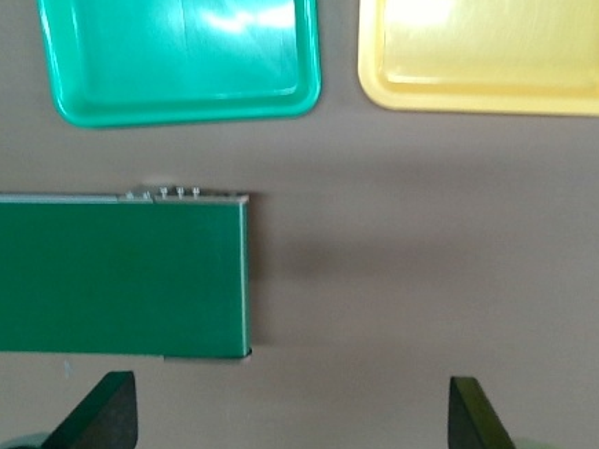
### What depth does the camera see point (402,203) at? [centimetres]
53.1 cm.

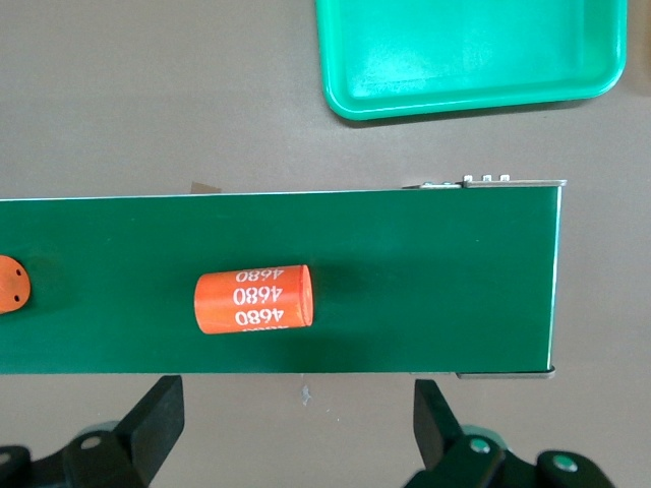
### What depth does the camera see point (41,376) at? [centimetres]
41.4 cm.

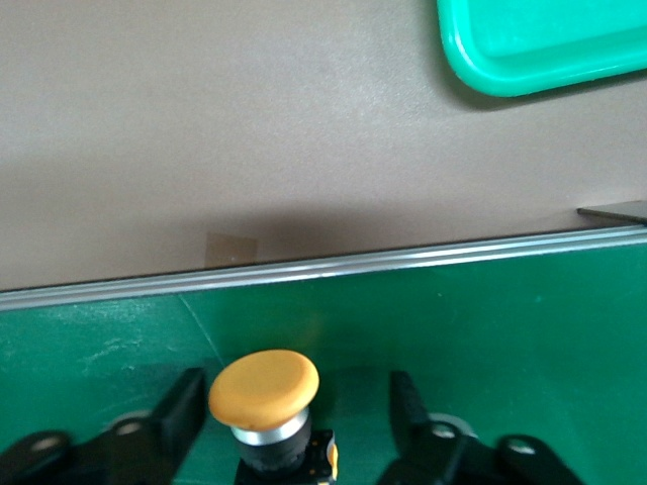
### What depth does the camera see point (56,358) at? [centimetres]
15.8 cm.

